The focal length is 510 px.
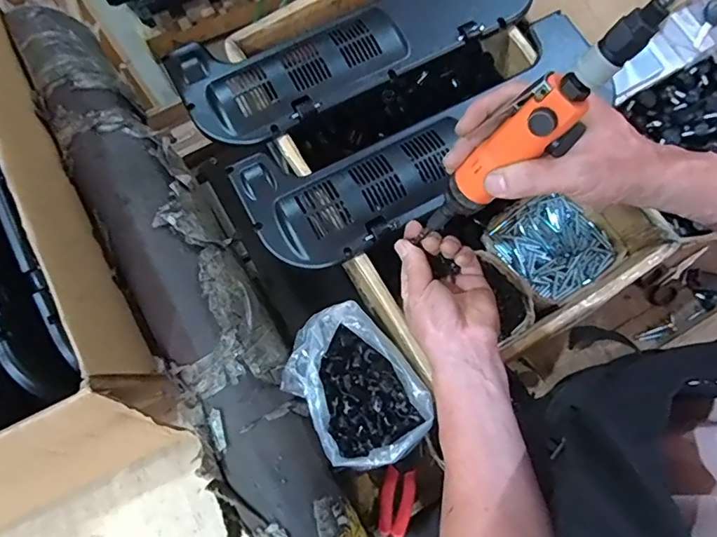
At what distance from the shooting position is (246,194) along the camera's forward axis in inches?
23.21

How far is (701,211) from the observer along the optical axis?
390mm

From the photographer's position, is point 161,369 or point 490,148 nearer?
point 490,148

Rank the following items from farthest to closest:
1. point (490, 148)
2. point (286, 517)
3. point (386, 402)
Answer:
point (386, 402)
point (286, 517)
point (490, 148)

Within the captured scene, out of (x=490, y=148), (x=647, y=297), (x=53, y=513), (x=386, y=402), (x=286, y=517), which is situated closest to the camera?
(x=490, y=148)

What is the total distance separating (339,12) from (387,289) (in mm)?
395

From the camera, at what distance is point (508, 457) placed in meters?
0.426

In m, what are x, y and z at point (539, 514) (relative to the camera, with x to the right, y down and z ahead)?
(0.147, 0.199, 0.410)

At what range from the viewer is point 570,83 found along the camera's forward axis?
1.126 feet

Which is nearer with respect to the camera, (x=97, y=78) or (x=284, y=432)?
(x=284, y=432)

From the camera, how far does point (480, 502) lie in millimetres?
409

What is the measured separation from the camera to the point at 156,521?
0.689 meters

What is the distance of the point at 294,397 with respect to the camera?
1.856 feet

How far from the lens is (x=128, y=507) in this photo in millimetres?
692

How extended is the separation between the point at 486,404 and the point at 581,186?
0.204 metres

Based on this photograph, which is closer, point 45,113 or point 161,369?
point 161,369

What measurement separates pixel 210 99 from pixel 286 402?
36.8 centimetres

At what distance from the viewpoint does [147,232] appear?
571mm

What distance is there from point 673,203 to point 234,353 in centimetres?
43.4

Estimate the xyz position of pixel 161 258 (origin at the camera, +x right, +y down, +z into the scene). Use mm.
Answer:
(-221, -11, 567)

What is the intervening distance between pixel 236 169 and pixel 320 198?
10.9 centimetres

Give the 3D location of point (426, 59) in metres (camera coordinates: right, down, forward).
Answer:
(0.085, -0.262, 0.633)

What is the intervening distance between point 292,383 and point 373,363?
0.094 meters
